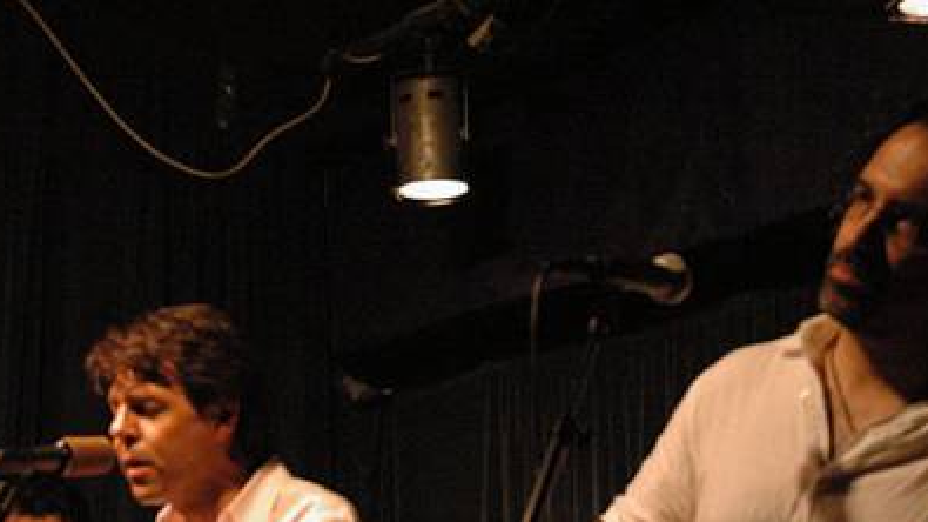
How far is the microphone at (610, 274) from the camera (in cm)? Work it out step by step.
Opposite edges: (549, 284), (692, 274)
Actual span across the line of sight ≈ 25.9 cm
Apparent span = sqrt((692 - 549)^2 + (284 - 274)^2) = 143 px
Focal length ≈ 1550 px
Depth = focal length * actual span / apparent span = 1550 * 25.9 / 143 = 280.7 cm
